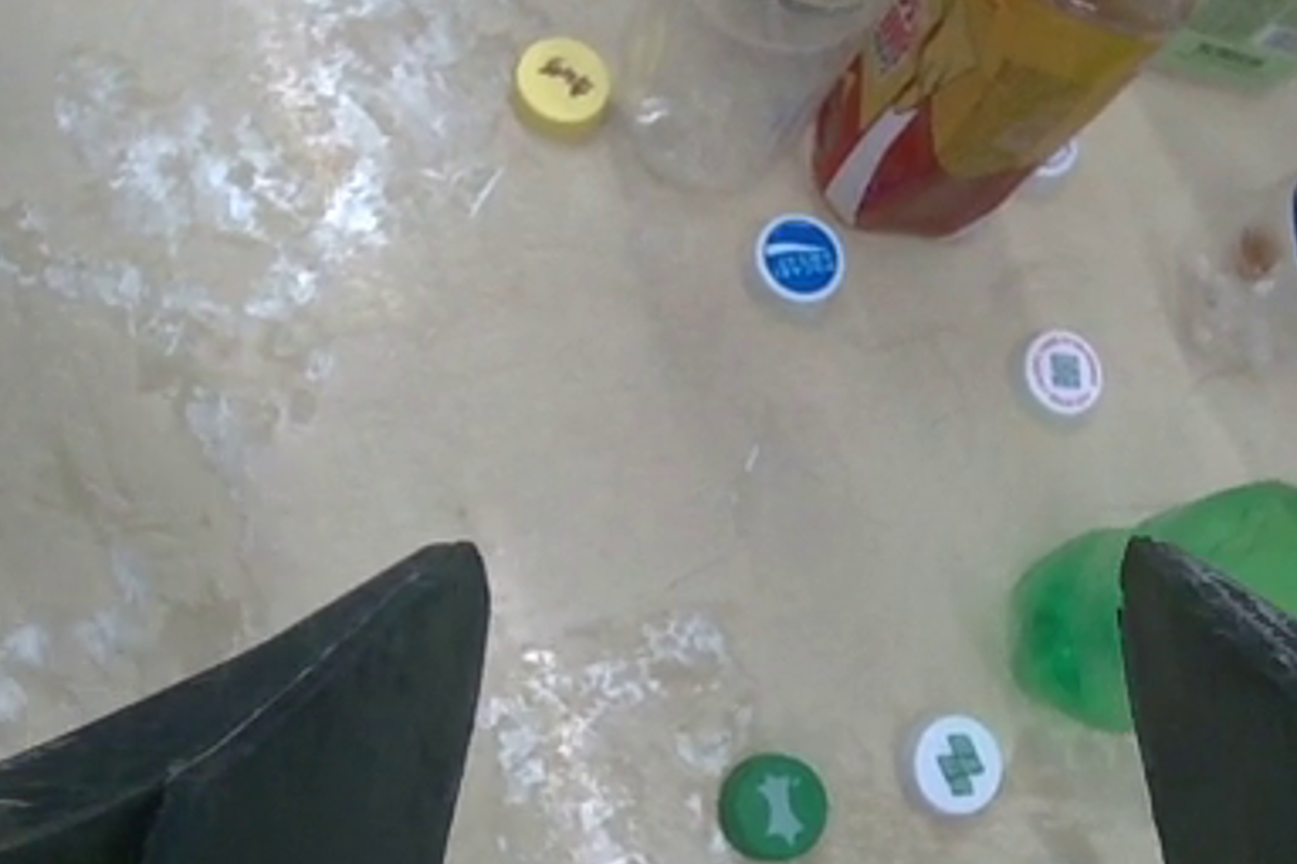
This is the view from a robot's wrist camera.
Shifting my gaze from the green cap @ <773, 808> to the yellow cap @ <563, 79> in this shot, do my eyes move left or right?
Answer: Left.
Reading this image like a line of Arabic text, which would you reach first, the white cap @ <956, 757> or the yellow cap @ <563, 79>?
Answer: The white cap.
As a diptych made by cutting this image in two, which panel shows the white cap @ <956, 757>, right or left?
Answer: Right.
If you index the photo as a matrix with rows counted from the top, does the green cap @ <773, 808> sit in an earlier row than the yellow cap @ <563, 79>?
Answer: No.
